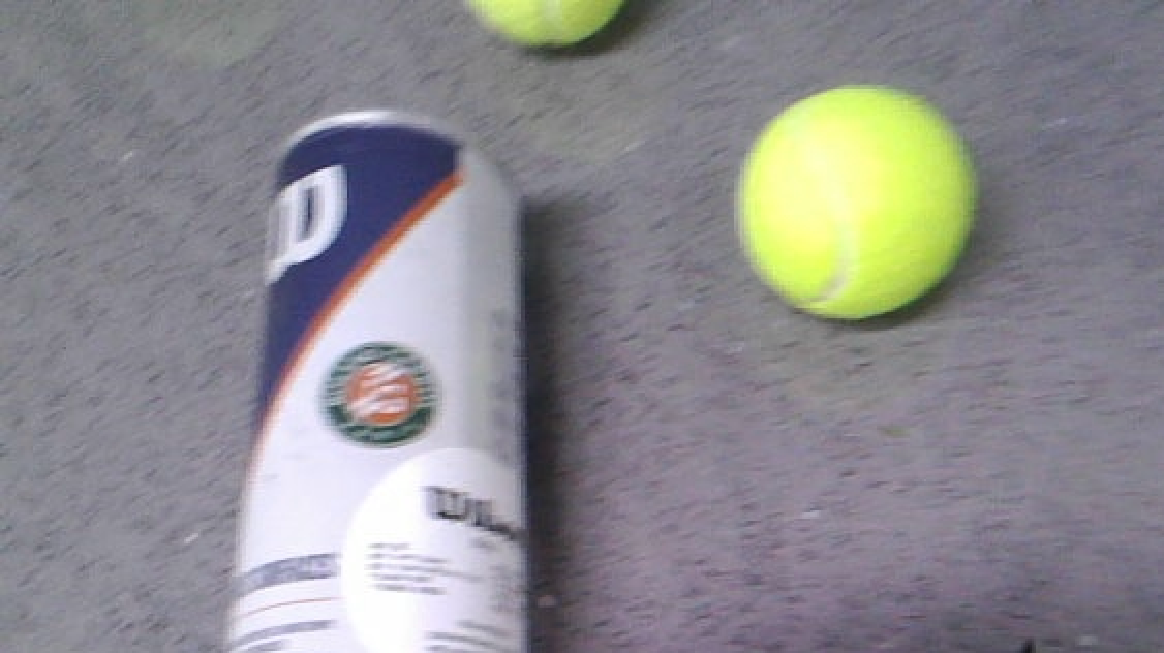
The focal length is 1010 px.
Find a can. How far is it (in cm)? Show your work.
Location: (383, 517)
Edge pixels: (243, 505), (526, 500)
Apparent span = sqrt((526 - 243)**2 + (505 - 500)**2) = 283 px
Physical span ~ 7.0 cm
Distance = focal length * physical span / apparent span = 1010 * 7.0 / 283 = 25.0 cm
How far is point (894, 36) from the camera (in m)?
0.359
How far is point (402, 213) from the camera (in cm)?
27.0
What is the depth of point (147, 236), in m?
0.372
